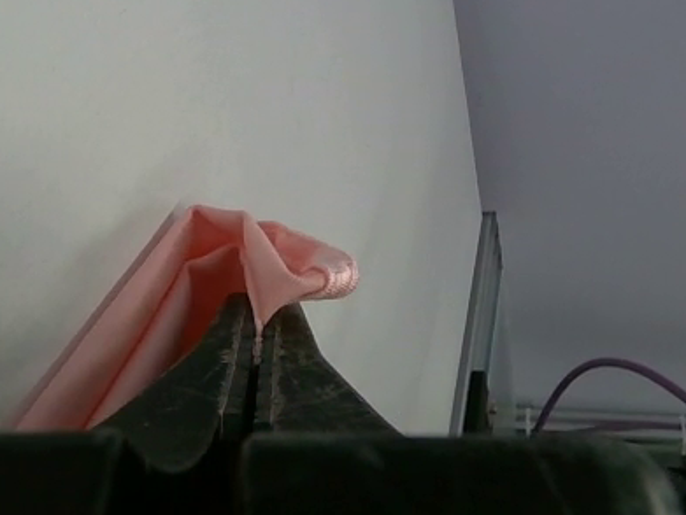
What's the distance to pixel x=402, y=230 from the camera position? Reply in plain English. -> Approximately 355 millimeters.
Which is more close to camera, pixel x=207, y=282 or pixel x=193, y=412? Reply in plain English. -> Pixel x=193, y=412.
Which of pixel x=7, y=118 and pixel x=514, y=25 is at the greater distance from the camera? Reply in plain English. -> Pixel x=514, y=25, I'd say.
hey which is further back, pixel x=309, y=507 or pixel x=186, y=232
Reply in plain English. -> Pixel x=186, y=232 sits farther back.
